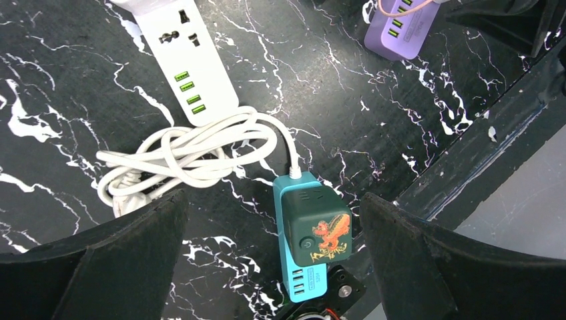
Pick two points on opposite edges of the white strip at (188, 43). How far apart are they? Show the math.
Real size ~ 4.9 cm
Opposite edges: (158, 63), (207, 31)
Size in pixels = sqrt((207 - 158)**2 + (63 - 31)**2) = 59 px
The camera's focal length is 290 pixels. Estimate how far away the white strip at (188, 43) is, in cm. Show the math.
Distance from the camera = focal length * real size / size in pixels = 290 * 4.9 / 59 = 24.1 cm
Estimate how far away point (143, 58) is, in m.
0.26
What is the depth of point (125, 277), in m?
0.09
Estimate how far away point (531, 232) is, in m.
0.48
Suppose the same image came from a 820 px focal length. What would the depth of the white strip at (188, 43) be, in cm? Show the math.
Distance from the camera = focal length * real size / size in pixels = 820 * 4.9 / 59 = 68.1 cm
